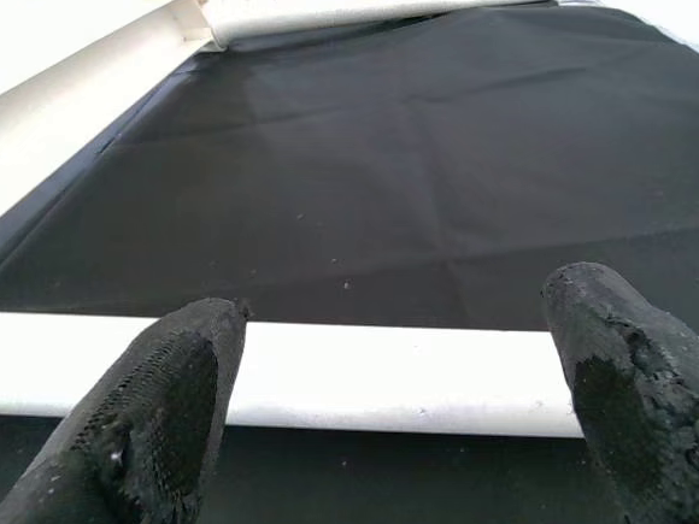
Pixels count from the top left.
Estimate the real-world distance between point <651, 383> and point <17, 162>.
1) 41.7 cm 2) 74.3 cm 3) 13.1 cm 4) 23.4 cm
1
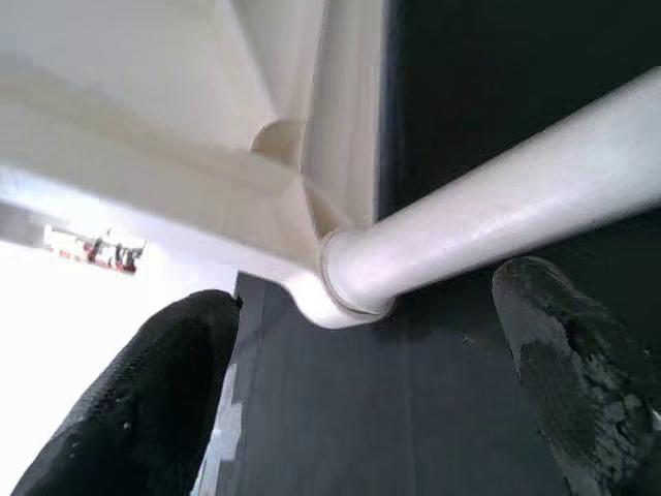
Estimate the real-world distance between point <402, 452> and point <304, 351>.
1) 17.6 cm 2) 8.7 cm
1
